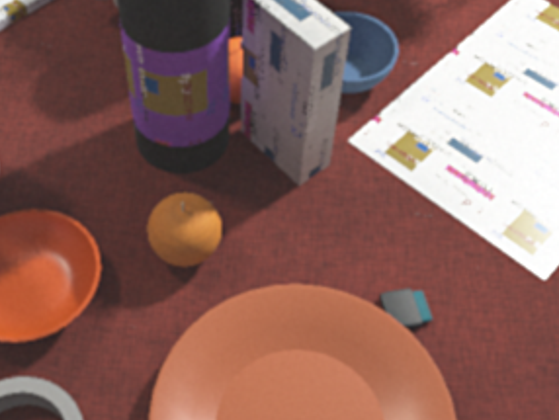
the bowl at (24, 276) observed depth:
70.2 centimeters.
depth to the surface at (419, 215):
76.1 centimeters.
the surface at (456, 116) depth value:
82.9 centimeters.
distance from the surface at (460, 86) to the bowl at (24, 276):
45.2 centimeters.
